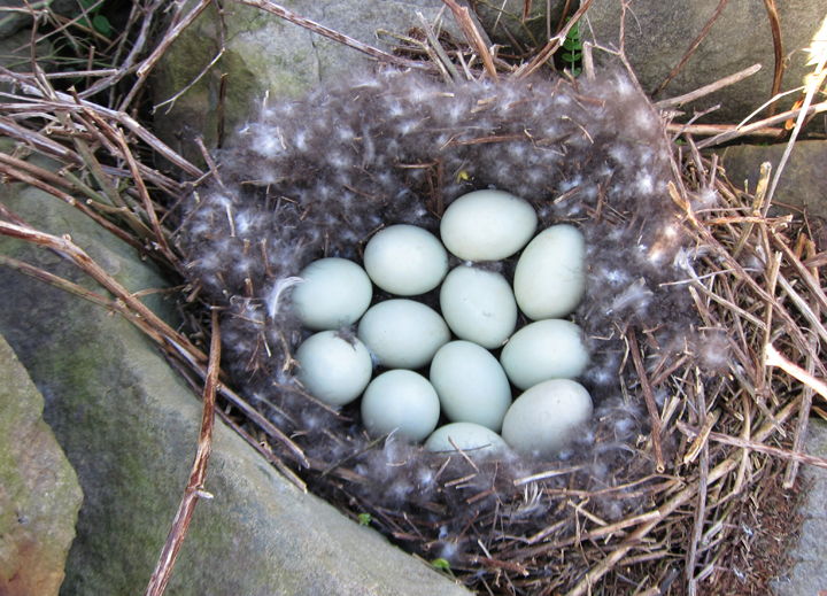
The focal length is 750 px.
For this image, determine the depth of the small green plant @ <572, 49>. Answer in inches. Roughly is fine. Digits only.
19

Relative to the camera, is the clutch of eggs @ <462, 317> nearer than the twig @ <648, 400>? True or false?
false

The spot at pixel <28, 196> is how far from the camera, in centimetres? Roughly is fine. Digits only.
39

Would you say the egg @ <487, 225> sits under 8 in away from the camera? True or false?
false

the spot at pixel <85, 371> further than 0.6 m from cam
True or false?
false

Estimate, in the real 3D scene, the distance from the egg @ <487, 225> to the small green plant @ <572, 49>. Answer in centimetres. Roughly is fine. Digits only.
13

